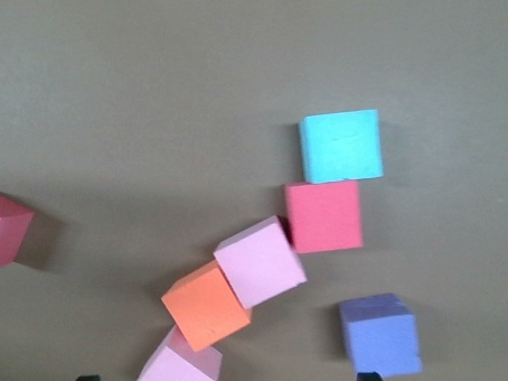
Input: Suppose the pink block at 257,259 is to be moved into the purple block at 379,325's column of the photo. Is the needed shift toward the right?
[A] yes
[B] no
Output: [A] yes
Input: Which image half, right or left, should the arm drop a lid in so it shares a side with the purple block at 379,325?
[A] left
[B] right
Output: [B] right
